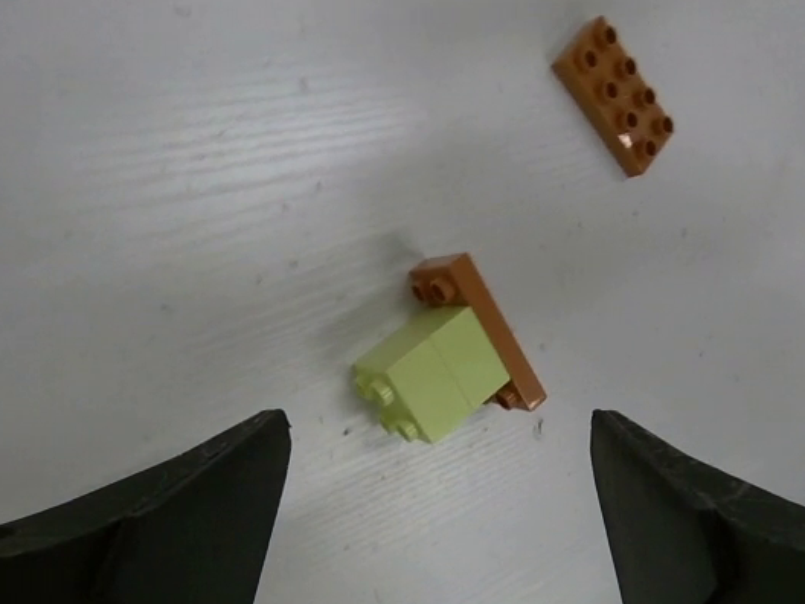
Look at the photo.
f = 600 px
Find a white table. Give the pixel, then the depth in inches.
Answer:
(195, 167), 7.4 inches
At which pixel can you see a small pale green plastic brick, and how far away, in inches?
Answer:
(421, 383), 7.8 inches
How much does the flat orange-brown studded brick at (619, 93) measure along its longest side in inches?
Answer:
Probably 2.5 inches.
